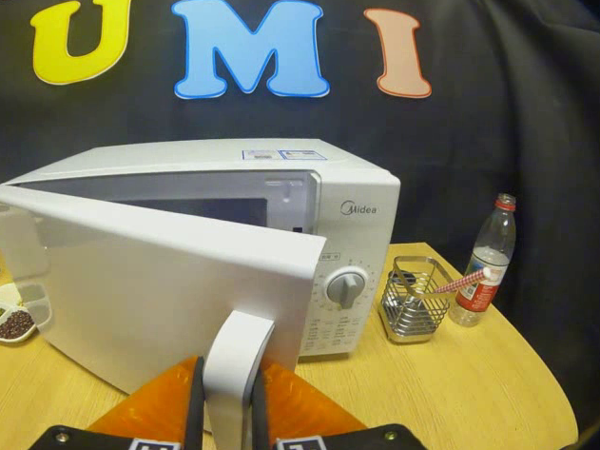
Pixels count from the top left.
What distance is point (234, 362) from the camera at?
11.0 cm
Kindly provide the distance between point (278, 295) and point (319, 92).
63.1 cm
Camera distance of point (133, 304)?
14.9 cm
Figure out the depth difference between point (207, 37) and the closer point (433, 381)
24.1 cm
